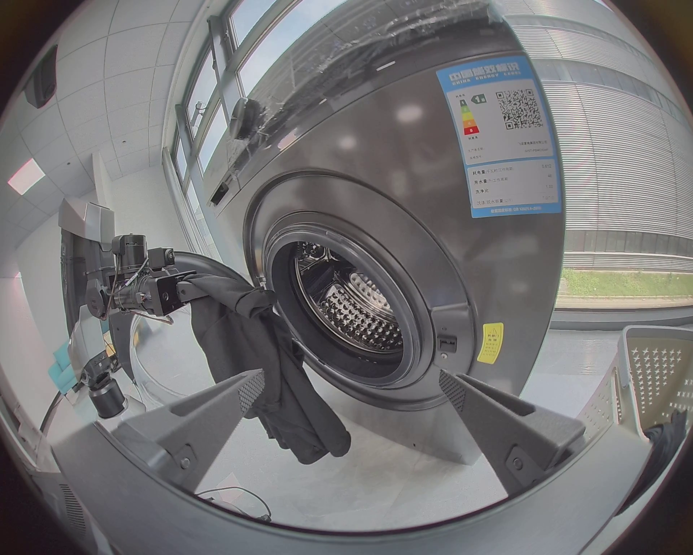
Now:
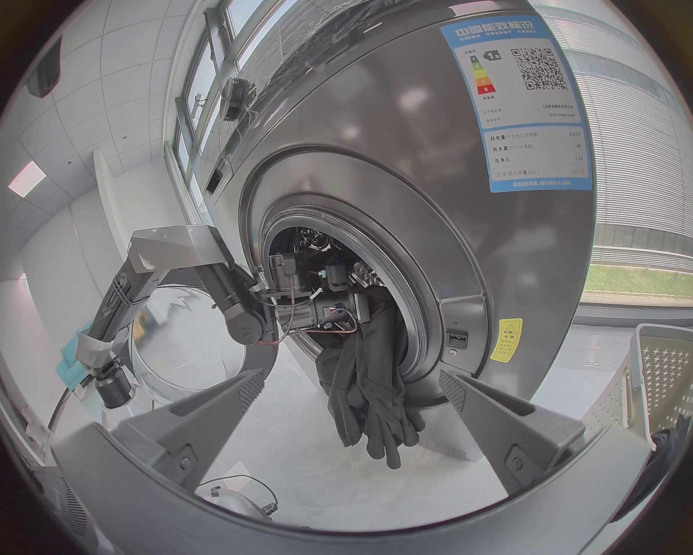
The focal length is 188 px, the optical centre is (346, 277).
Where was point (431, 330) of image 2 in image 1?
[423, 335]
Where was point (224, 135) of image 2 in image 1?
[233, 152]
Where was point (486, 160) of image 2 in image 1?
[468, 191]
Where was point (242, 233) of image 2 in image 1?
[245, 245]
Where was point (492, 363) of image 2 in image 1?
[479, 365]
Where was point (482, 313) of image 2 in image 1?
[468, 319]
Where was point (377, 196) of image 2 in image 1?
[376, 217]
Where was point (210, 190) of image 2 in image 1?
[214, 201]
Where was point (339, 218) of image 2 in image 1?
[340, 235]
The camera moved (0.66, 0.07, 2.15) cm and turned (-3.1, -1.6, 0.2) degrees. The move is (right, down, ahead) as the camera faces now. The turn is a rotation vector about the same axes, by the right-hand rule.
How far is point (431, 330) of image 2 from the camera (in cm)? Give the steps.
In image 1: (423, 335)
Lens distortion: small
Without the rotation = (423, 335) rotated by (3.1, 1.6, -0.2) degrees = (428, 324)
Parallax in y = 324 - 330 = -6 px, too small to triangulate
Depth ≈ 18.7 cm
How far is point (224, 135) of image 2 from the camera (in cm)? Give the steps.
In image 1: (233, 152)
Lens distortion: too large to triangulate
Depth ≈ 20.4 cm
